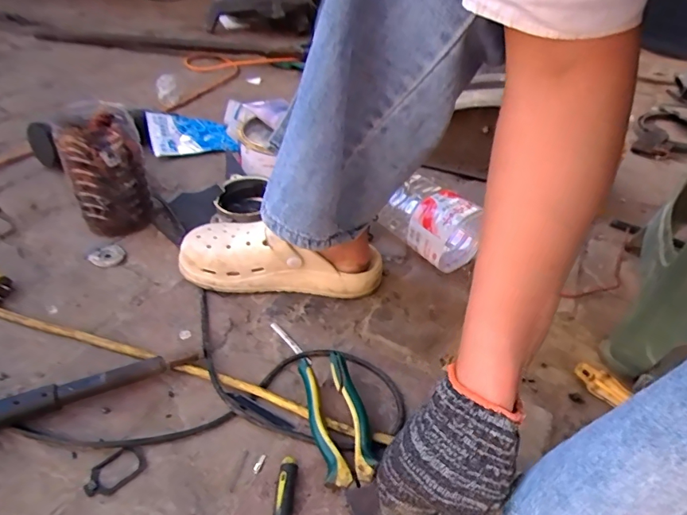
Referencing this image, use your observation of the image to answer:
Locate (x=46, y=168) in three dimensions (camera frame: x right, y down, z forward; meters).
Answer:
(-0.509, -0.153, 0.758)

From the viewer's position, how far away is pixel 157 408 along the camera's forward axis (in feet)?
1.439

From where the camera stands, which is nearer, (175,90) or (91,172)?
(91,172)

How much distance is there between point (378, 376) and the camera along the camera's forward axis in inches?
19.01

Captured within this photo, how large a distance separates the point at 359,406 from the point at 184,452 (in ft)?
0.546

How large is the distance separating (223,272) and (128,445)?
213 millimetres

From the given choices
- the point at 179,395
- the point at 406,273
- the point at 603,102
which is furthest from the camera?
the point at 406,273

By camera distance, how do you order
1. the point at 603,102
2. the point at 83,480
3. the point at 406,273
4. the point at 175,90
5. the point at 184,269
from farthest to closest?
the point at 175,90 → the point at 406,273 → the point at 184,269 → the point at 83,480 → the point at 603,102

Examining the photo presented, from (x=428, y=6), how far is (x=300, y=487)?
39.9 centimetres

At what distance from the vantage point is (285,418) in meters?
0.439

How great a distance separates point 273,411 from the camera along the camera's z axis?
0.445m

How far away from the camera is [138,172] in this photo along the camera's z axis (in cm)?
60.8

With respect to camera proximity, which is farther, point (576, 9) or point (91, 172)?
point (91, 172)

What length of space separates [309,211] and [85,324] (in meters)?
0.308

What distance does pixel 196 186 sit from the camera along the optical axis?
753 millimetres

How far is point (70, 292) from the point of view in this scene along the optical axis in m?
0.543

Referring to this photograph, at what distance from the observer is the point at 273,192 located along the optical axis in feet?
1.324

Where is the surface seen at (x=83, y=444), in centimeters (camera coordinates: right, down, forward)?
(-23.5, 16.9, 40.0)

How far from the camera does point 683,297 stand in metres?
0.465

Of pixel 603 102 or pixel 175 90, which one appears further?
pixel 175 90

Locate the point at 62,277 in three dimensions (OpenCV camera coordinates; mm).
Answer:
(-359, 26, 566)

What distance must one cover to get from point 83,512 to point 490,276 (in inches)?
14.53

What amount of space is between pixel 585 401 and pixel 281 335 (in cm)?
34.8
